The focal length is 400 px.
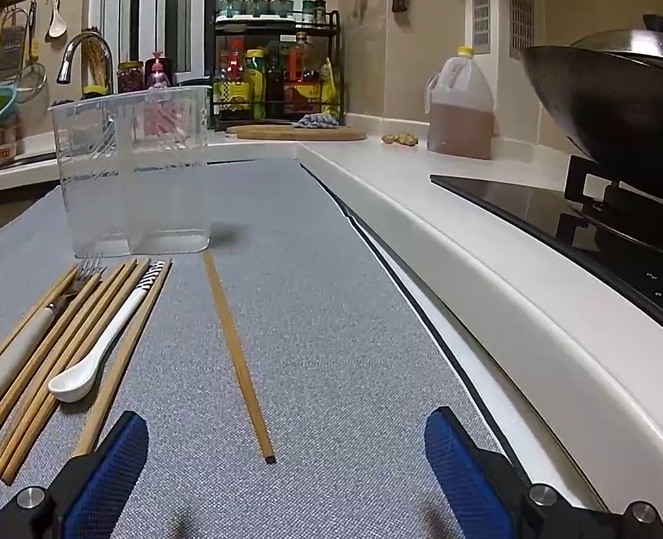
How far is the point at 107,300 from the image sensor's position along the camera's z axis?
26.0 cm

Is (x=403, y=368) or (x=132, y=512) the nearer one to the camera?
(x=132, y=512)

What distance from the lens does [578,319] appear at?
0.17m

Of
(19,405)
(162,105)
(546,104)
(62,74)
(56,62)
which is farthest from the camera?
(56,62)

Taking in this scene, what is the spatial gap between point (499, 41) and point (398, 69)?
26.3 cm

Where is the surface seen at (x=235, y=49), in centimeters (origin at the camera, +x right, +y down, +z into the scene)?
(-27.2, -68.8, 108.0)

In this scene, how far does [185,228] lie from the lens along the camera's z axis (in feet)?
1.19

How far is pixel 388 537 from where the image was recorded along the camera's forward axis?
0.12 metres

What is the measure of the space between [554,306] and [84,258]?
394mm

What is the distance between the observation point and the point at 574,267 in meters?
0.24

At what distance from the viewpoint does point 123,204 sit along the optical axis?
34.1 centimetres

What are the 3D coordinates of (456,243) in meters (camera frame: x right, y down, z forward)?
(0.081, -0.018, 0.250)

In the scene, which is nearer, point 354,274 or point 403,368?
point 403,368

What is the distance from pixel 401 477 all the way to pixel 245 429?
73mm

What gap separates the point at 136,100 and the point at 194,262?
158mm

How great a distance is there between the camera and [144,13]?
44.84 inches

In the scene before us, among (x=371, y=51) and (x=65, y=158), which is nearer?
(x=65, y=158)

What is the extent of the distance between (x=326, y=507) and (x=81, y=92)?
1.45 metres

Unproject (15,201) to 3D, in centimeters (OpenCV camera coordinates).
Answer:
(-69.7, -17.7, 68.2)

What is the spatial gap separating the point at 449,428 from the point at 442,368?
11.9 centimetres

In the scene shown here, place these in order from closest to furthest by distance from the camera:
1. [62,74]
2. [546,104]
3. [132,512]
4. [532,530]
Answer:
[532,530], [132,512], [546,104], [62,74]

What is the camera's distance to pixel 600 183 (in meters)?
0.65

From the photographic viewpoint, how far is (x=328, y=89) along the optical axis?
1.16 metres
